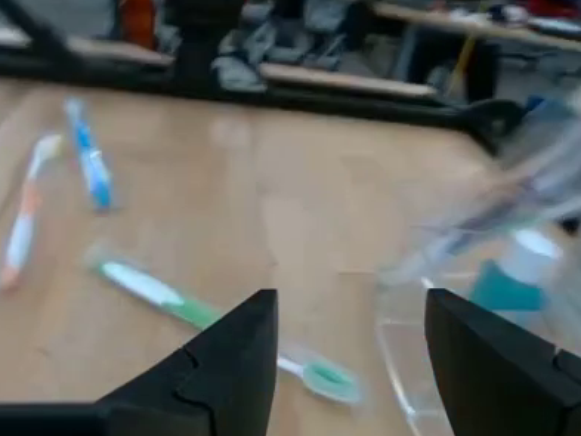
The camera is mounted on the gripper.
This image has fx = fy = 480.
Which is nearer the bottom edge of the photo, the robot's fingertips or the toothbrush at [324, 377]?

the toothbrush at [324, 377]

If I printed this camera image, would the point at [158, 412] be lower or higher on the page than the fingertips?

lower

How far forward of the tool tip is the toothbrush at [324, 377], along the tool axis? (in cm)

11.4cm

